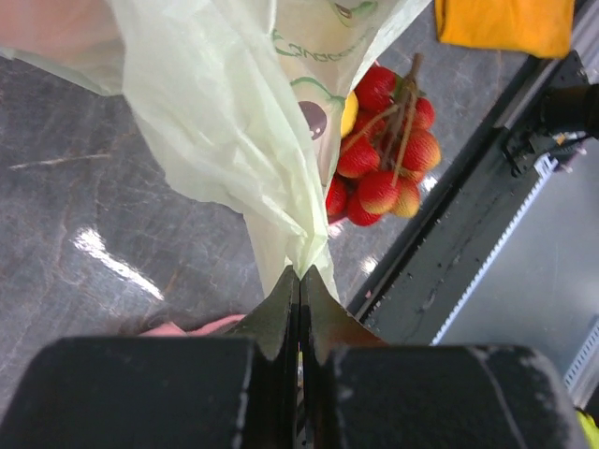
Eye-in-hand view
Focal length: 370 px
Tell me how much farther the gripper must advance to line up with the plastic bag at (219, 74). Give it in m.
0.05 m in the pointing direction.
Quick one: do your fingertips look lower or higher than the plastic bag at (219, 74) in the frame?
The fingertips are lower in the frame.
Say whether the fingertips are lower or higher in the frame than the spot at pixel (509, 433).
In the frame, the fingertips appear higher than the spot at pixel (509, 433).
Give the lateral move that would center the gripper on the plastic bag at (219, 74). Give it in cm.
I'd say 3 cm to the left.
